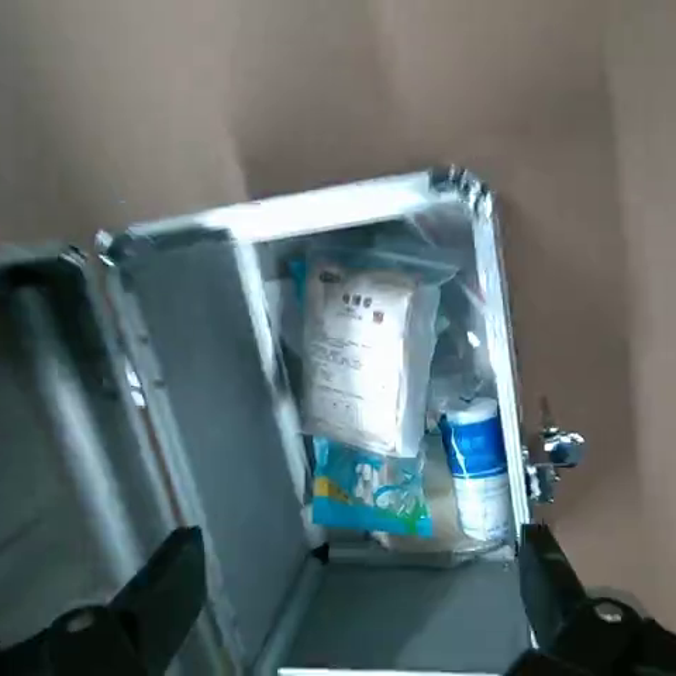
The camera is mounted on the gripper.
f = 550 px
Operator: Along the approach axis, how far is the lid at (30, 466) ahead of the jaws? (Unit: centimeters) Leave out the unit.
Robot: 6.2
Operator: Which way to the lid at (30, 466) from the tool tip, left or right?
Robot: left
